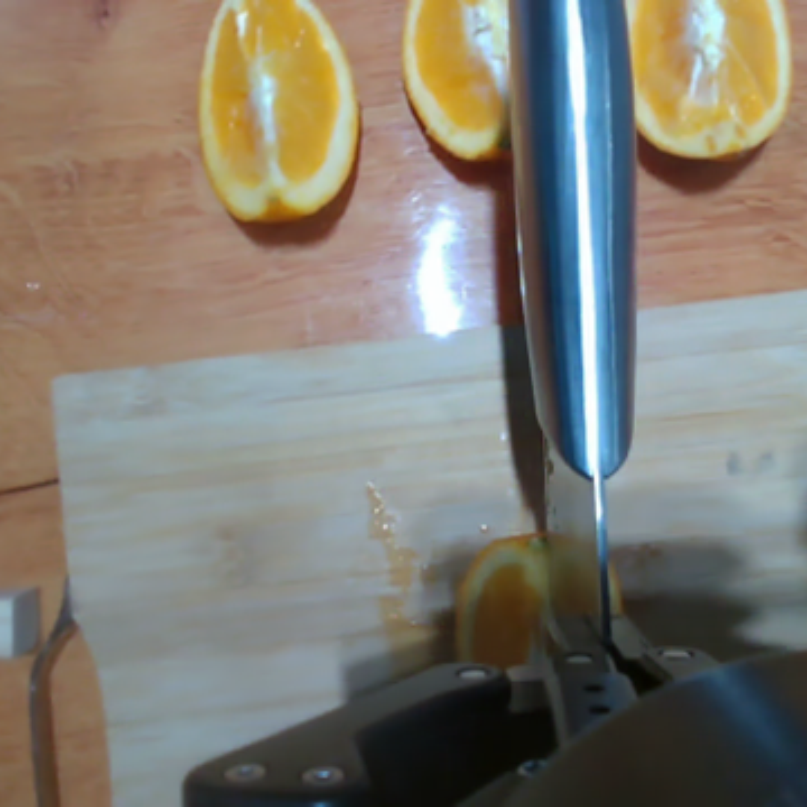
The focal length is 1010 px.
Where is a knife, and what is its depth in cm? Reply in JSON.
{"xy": [570, 63], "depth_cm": 20.1}
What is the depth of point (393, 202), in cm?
33.9
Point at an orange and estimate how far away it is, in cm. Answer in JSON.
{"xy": [276, 81], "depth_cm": 30.8}
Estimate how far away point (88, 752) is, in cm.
33.8
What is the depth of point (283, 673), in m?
0.32
